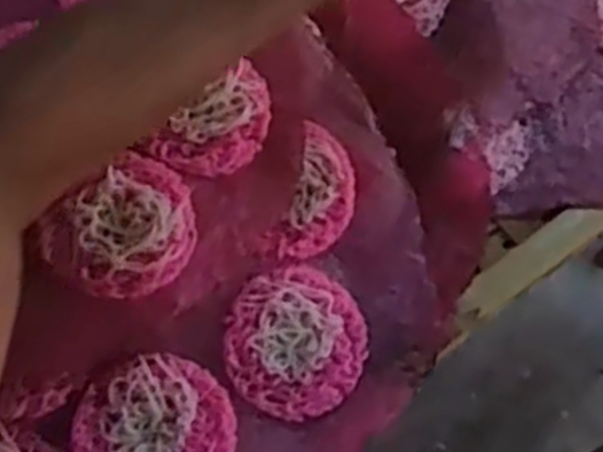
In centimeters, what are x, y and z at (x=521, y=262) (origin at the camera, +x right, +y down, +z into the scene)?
(12.5, 2.1, 55.3)

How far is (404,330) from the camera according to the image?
534 millimetres

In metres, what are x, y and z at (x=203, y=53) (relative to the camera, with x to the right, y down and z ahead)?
(-0.045, -0.079, 0.449)

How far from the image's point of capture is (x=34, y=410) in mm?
491

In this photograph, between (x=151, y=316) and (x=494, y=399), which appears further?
(x=494, y=399)

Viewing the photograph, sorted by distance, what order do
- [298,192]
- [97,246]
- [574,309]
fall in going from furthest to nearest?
[574,309] > [298,192] > [97,246]

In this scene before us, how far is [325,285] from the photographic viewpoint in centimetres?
53.4

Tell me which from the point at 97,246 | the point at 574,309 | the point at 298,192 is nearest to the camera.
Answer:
the point at 97,246

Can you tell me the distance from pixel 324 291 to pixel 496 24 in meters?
0.205

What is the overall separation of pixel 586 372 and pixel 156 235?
1132 millimetres

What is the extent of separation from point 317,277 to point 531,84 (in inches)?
7.04

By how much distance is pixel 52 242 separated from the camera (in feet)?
1.623

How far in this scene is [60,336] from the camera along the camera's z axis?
49.2 centimetres

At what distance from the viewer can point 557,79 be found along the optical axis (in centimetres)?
59.1

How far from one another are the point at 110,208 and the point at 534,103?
260 millimetres

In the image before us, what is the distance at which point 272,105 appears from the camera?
55.4 cm

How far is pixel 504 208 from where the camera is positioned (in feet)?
1.862

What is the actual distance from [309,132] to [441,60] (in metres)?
0.100

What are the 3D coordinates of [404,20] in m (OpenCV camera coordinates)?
(0.062, -0.124, 0.592)

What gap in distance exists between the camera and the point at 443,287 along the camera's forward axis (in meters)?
0.545

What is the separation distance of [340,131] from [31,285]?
0.193 meters
